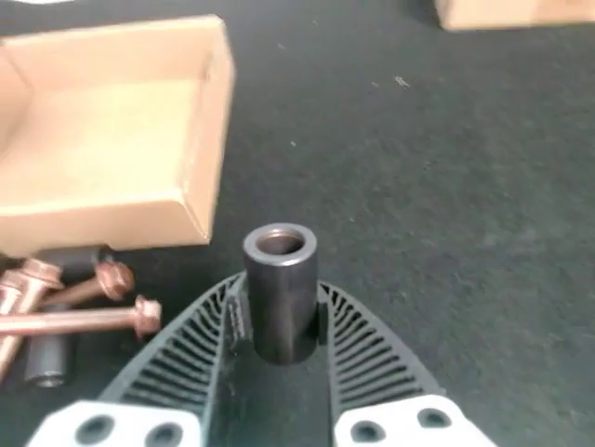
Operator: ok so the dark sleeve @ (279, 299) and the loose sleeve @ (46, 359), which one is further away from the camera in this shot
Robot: loose sleeve
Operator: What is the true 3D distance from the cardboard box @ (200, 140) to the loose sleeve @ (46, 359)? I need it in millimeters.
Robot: 126
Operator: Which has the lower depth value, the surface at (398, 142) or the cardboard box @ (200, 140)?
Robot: cardboard box @ (200, 140)
